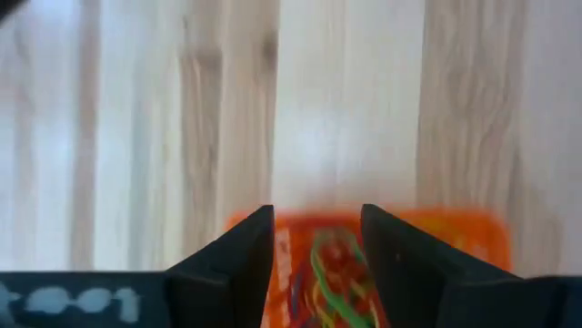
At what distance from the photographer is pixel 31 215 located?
0.975 ft

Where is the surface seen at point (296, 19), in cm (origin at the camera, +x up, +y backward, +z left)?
(9.4, -18.7, -0.2)

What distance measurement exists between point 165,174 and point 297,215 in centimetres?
11.4

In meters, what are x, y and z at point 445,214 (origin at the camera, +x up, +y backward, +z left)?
(-0.025, -0.156, -0.081)

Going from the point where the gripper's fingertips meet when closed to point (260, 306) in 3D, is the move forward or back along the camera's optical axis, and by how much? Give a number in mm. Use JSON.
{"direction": "back", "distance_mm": 27}

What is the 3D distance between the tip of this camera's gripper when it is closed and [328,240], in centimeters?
7.0

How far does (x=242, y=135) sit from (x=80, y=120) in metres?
0.173

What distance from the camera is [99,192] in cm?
25.8

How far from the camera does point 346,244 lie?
16.9cm

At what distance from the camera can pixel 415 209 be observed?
161 mm

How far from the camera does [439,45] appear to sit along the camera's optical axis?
0.513ft

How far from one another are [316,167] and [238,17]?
117mm

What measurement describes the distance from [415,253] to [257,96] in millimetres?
155

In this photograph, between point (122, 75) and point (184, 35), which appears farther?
point (122, 75)

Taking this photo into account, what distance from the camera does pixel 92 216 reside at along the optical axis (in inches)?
10.32

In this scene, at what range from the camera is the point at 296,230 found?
0.600ft

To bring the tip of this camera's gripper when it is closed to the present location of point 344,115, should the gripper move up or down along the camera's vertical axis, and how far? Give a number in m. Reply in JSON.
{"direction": "up", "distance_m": 0.050}

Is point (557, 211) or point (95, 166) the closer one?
point (557, 211)

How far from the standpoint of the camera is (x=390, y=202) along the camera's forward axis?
0.546 ft

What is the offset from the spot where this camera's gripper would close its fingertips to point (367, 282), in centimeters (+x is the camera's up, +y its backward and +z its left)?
(-4.5, -5.4, -3.2)

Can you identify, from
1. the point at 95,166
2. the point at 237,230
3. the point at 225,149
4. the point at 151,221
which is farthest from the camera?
the point at 95,166

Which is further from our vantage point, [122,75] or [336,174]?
[122,75]

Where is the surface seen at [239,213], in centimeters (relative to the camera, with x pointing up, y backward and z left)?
(-3.2, -20.4, 3.7)

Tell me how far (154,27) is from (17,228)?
26.0 centimetres

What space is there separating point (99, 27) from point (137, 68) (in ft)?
0.205

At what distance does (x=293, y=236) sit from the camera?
0.597 ft

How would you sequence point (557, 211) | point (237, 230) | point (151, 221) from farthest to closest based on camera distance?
point (151, 221) > point (557, 211) > point (237, 230)
